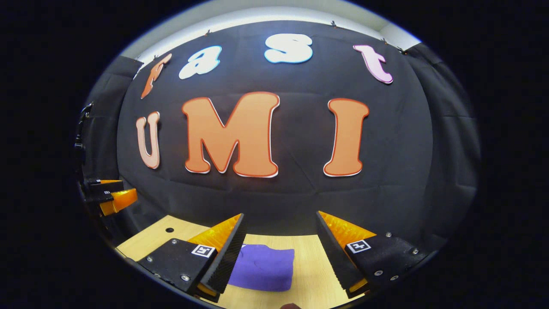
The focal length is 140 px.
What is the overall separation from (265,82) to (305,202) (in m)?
0.52

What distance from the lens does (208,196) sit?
51.6 cm

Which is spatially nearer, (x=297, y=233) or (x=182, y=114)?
(x=182, y=114)

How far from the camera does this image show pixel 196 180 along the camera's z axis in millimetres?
491

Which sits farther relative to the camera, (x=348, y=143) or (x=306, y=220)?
(x=306, y=220)

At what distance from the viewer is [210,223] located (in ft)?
1.92

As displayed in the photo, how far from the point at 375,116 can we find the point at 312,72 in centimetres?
29.4

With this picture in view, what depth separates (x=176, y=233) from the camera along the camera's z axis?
0.49 metres

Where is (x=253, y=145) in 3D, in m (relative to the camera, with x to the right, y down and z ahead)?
(-0.067, -0.046, 0.432)

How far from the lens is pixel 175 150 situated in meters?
0.46

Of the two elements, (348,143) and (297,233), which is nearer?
(348,143)

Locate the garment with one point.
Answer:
(263, 266)

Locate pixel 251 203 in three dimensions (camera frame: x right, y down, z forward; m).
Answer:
(-0.091, 0.200, 0.513)

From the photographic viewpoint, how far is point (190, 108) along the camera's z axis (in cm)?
40.2

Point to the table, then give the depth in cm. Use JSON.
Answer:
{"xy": [180, 234], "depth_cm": 49.9}

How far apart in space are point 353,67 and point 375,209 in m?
0.73

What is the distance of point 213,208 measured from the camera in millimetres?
539

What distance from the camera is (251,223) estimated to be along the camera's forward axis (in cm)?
56.3

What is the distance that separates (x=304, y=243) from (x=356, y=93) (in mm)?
756
